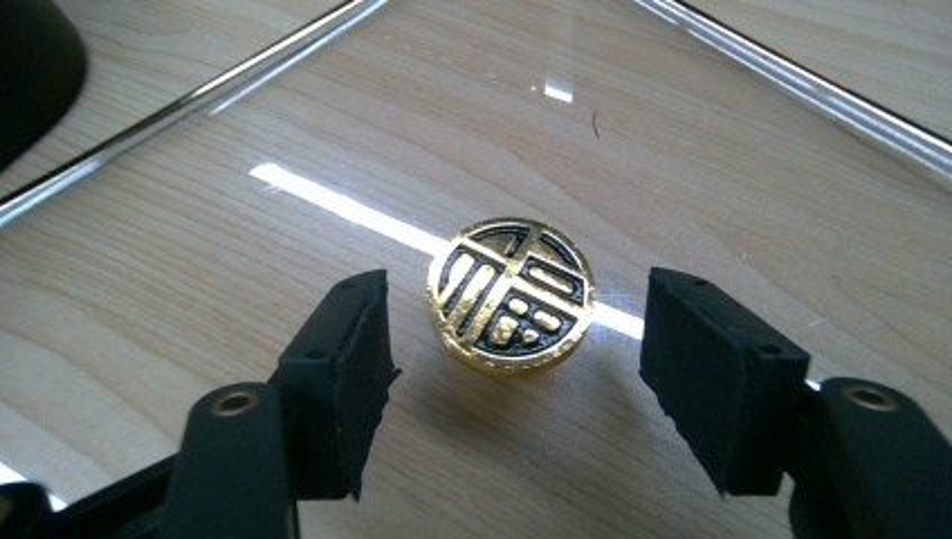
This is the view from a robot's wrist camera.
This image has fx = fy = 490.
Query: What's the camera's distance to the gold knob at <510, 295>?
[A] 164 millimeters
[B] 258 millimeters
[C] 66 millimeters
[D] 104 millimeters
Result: [D]
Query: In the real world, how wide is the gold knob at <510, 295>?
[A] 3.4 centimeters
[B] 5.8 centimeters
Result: [A]
